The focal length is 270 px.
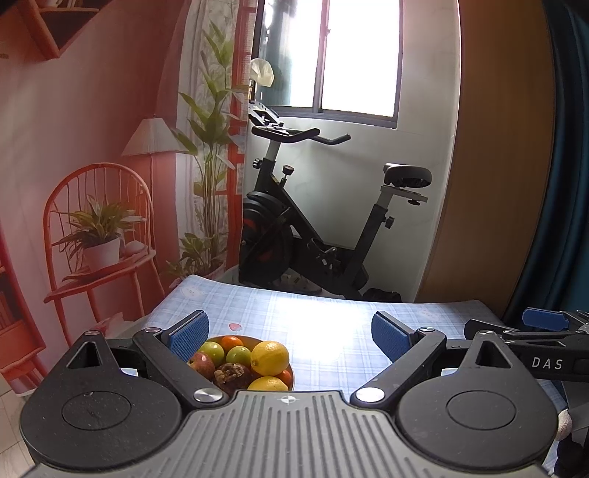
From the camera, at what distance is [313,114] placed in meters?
1.42

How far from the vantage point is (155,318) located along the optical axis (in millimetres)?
533

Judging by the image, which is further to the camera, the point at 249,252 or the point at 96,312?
the point at 249,252

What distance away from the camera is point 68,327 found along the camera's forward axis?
63.9cm

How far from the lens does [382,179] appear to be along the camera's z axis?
1300 mm

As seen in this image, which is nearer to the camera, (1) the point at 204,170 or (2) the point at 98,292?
(2) the point at 98,292

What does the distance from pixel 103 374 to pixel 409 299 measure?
153.8 cm

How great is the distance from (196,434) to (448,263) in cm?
82.8

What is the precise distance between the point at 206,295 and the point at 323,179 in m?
1.03

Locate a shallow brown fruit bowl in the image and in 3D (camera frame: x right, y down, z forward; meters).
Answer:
[291,371], at (0.004, 0.199, 0.413)

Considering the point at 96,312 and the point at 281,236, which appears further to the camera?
the point at 281,236

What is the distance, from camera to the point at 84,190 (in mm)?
610

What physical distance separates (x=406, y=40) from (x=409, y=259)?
118.7 cm

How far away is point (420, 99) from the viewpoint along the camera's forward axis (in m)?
1.09

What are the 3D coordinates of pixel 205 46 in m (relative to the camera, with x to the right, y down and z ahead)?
(-0.314, -0.761, 0.792)

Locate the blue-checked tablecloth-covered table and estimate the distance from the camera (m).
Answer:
(331, 324), 0.583 m

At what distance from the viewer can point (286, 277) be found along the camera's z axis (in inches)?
60.39

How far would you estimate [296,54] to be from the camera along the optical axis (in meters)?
1.43

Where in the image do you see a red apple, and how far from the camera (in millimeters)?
(201, 365), 368 millimeters

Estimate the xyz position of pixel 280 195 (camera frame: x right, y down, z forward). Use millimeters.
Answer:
(-42, -254, 1288)
